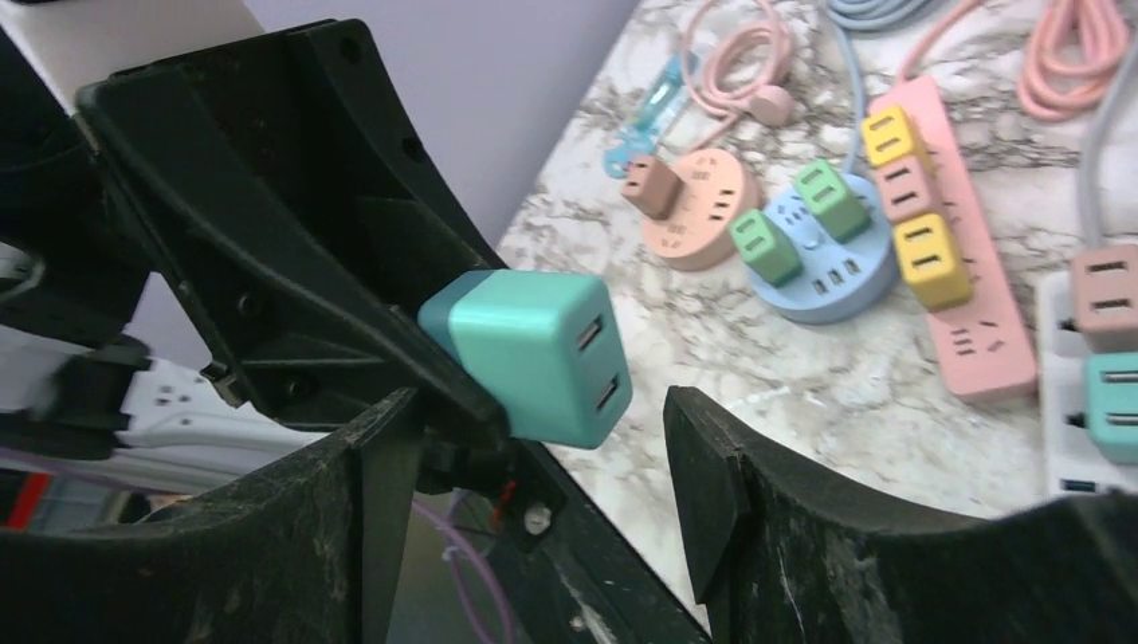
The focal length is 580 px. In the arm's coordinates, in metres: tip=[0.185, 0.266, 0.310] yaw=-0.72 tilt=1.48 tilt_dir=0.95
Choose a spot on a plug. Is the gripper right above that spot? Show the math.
Plug: at (1103, 267)
Where the gripper would land: (546, 397)
Offset right in the picture ≈ 0.130 m
Offset up in the picture ≈ 0.093 m
Picture right, in the arm's axes = (cos(yaw), sin(yaw)) = (cos(-0.72), sin(-0.72)) = (0.752, -0.659)
Picture up, in the arm's axes = (-sin(yaw), cos(yaw)) = (0.659, 0.752)
Move = offset right × picture right + offset up × picture up = 0.130 × (0.752, -0.659) + 0.093 × (0.659, 0.752) = (0.159, -0.016) m
New position = tip + move = (0.185, 0.266) + (0.159, -0.016) = (0.344, 0.250) m
Distance to move = √(0.159² + (-0.016)²) = 0.160 m
Lined up (within 0.02 m)? 0.160 ≥ 0.02, so no
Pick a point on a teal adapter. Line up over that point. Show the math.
Teal adapter: at (520, 322)
Where the gripper would land: (546, 397)
Offset right in the picture ≈ 0.015 m, ignoring height (the point only appears left of the landing spot because of the viewpoint)
Offset up in the picture ≈ 0.005 m
Picture right, in the arm's axes = (cos(yaw), sin(yaw)) = (cos(-0.72), sin(-0.72)) = (0.752, -0.659)
Picture up, in the arm's axes = (-sin(yaw), cos(yaw)) = (0.659, 0.752)
Move = offset right × picture right + offset up × picture up = 0.015 × (0.752, -0.659) + 0.005 × (0.659, 0.752) = (0.015, -0.006) m
New position = tip + move = (0.185, 0.266) + (0.015, -0.006) = (0.200, 0.260) m
Distance to move = √(0.015² + (-0.006)²) = 0.016 m
Lined up to begin with (within 0.02 m)? 0.016 < 0.02, so yes
